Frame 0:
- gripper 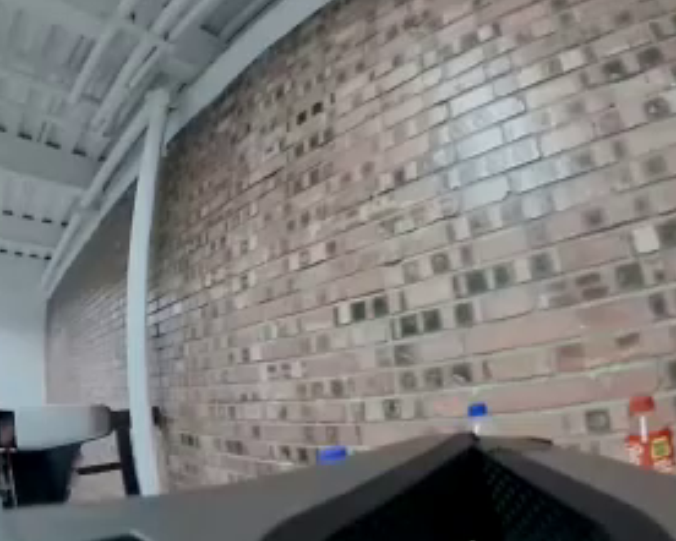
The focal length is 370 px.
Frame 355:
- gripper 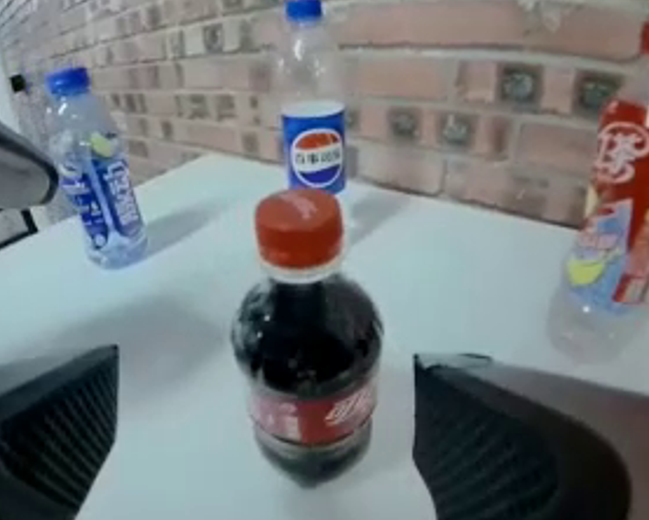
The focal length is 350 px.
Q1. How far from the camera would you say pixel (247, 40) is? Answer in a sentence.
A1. From the lens, pixel (247, 40) is about 1.5 ft away.

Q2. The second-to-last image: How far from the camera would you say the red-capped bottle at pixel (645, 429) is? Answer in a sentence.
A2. The estimated depth of the red-capped bottle at pixel (645, 429) from the camera is 1.1 ft.

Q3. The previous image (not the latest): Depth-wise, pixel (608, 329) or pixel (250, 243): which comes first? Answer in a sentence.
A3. The nearer to the camera, of pixel (608, 329) and pixel (250, 243), is pixel (608, 329).

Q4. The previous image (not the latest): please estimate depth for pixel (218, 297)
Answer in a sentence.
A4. In camera coordinates, pixel (218, 297) has a depth of 4.8 ft.

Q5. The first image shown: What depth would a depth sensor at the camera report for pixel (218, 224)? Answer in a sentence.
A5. The camera sees pixel (218, 224) at a depth of 5.0 ft.

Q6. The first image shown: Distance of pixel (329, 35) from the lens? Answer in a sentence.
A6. The distance from the camera to pixel (329, 35) comes out to 4.0 ft.

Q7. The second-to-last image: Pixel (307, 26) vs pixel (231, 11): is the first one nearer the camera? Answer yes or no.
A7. yes

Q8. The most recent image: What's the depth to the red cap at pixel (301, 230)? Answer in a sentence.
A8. The z-distance from the camera to the red cap at pixel (301, 230) is 0.4 ft.

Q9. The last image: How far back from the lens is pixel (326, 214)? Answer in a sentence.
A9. Looking through the camera, pixel (326, 214) is about 0.4 ft away.

